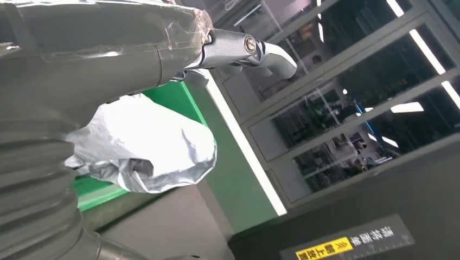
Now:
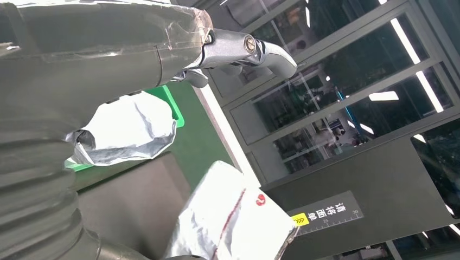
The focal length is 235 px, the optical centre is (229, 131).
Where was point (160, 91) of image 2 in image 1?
[192, 114]
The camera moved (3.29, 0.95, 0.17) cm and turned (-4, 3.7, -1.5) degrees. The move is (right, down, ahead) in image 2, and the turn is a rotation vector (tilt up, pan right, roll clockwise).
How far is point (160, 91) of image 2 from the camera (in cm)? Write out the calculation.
Match in image 1: (192, 114)
Lens distortion: small
Corrected for the turn = (192, 114) rotated by (4, -3.7, 1.5) degrees = (177, 96)
Disparity in x = 177 - 160 = 17 px
Pixels from centre = 177 - 229 = -52 px
Depth = (focal length * move right - pixels from centre * move ahead) / disparity = (235 * 3.29 - (-52) * 0.17) / 17 = (773.15 - (-8.84)) / 17 = 781.99 / 17 = 46.0 cm
